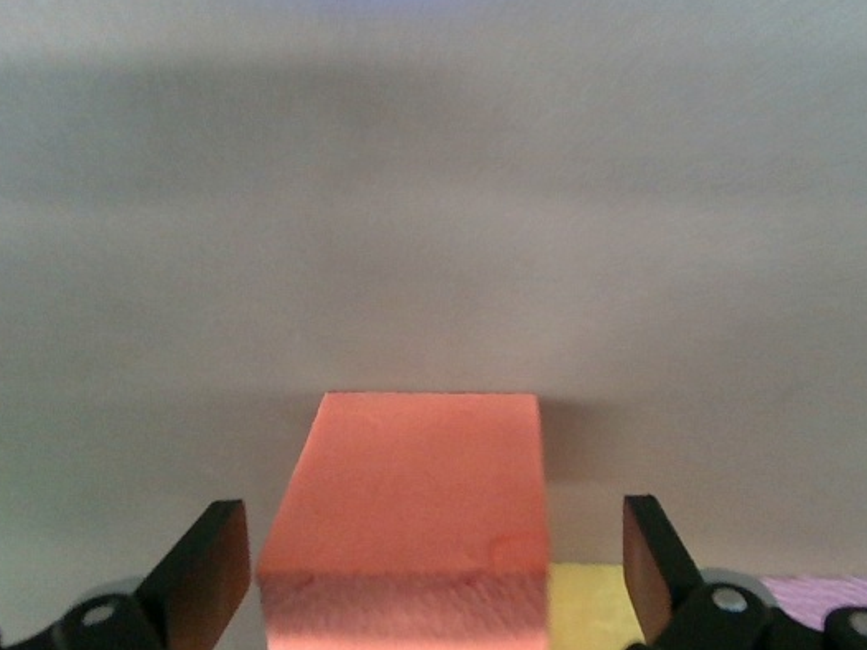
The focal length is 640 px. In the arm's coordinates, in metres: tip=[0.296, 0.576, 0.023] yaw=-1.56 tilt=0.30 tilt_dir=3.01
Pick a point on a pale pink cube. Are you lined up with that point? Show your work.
Pale pink cube: pixel (831, 594)
Where the gripper would land: (438, 505)
Offset right in the image ≈ 0.122 m
Offset up in the image ≈ -0.055 m
Image right, in the arm's axes = (cos(yaw), sin(yaw)) = (cos(-1.56), sin(-1.56)) = (0.011, -1.000)
Image up, in the arm's axes = (-sin(yaw), cos(yaw)) = (1.000, 0.011)
Move = offset right × image right + offset up × image up = 0.122 × (0.011, -1.000) + (-0.055) × (1.000, 0.011) = (-0.054, -0.123) m
Goal = tip + move = (0.296, 0.576) + (-0.054, -0.123) = (0.242, 0.453) m
Distance to move = √((-0.054)² + (-0.123)²) = 0.134 m
Lined up (within 0.02 m)? 0.134 ≥ 0.02, so no
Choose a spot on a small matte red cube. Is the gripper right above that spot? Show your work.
Small matte red cube: pixel (419, 508)
Where the gripper would land: (438, 505)
Offset right in the image ≈ -0.001 m
Offset up in the image ≈ 0.019 m
Image right, in the arm's axes = (cos(yaw), sin(yaw)) = (cos(-1.56), sin(-1.56)) = (0.011, -1.000)
Image up, in the arm's axes = (-sin(yaw), cos(yaw)) = (1.000, 0.011)
Move = offset right × image right + offset up × image up = -0.001 × (0.011, -1.000) + 0.019 × (1.000, 0.011) = (0.019, 0.001) m
Goal = tip + move = (0.296, 0.576) + (0.019, 0.001) = (0.315, 0.577) m
Distance to move = √(0.019² + 0.001²) = 0.019 m
Lined up (within 0.02 m)? 0.019 < 0.02, so yes
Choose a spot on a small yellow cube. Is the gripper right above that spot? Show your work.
Small yellow cube: pixel (595, 607)
Where the gripper would land: (438, 505)
Offset right in the image ≈ 0.045 m
Offset up in the image ≈ -0.047 m
Image right, in the arm's axes = (cos(yaw), sin(yaw)) = (cos(-1.56), sin(-1.56)) = (0.011, -1.000)
Image up, in the arm's axes = (-sin(yaw), cos(yaw)) = (1.000, 0.011)
Move = offset right × image right + offset up × image up = 0.045 × (0.011, -1.000) + (-0.047) × (1.000, 0.011) = (-0.047, -0.046) m
Goal = tip + move = (0.296, 0.576) + (-0.047, -0.046) = (0.249, 0.530) m
Distance to move = √((-0.047)² + (-0.046)²) = 0.066 m
Lined up (within 0.02 m)? 0.066 ≥ 0.02, so no
